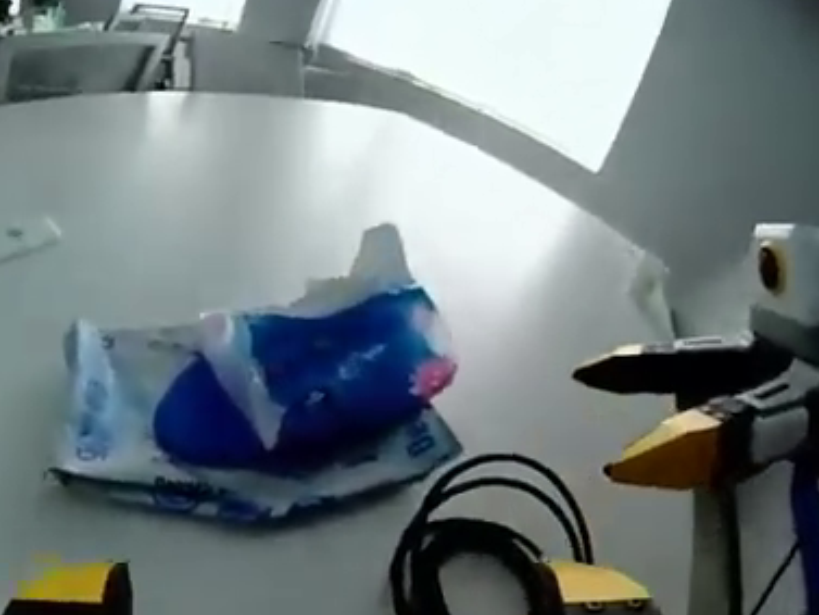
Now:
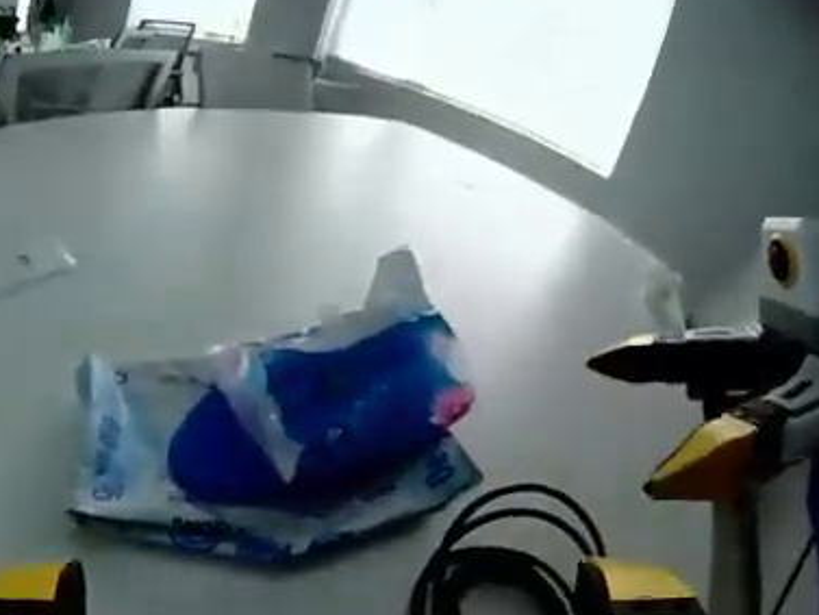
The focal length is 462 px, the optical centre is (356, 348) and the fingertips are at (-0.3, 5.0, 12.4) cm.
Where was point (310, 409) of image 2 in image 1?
[293, 374]
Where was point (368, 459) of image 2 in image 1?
[350, 425]
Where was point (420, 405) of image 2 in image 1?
[401, 375]
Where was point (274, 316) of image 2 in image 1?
[260, 287]
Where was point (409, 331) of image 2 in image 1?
[391, 303]
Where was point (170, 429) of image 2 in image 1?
[156, 393]
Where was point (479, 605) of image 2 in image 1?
[457, 573]
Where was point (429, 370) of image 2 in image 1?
[410, 342]
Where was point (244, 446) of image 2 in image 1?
[227, 411]
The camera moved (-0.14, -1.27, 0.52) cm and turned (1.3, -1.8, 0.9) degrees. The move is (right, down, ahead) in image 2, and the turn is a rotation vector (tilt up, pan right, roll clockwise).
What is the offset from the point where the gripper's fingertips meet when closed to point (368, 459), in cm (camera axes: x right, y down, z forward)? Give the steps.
In image 1: (350, 425)
Lens distortion: too large to triangulate
Depth by eye ≈ 23.8 cm
Right of the camera = (x − centre x) × depth ÷ focal length = (368 − 356) × 23.8 ÷ 462 = 0.6 cm
Down from the camera = (y − centre y) × depth ÷ focal length = (459 − 348) × 23.8 ÷ 462 = 5.7 cm
From the fingertips = (right, down, depth) − fingertips = (0.6, 5.7, 23.8) − (-0.3, 5.0, 12.4) = (0.9, 0.7, 11.4) cm
Between the fingers? no
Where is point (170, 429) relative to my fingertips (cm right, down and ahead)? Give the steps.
In image 1: (156, 393)
Lens distortion: too large to triangulate
Depth by eye ≈ 23.6 cm
Right of the camera ≈ -10.2 cm
Down from the camera ≈ 4.4 cm
From the fingertips = (right, down, depth) − fingertips = (-10.2, 4.4, 23.6) − (-0.3, 5.0, 12.4) = (-9.9, -0.6, 11.2) cm
Between the fingers? no
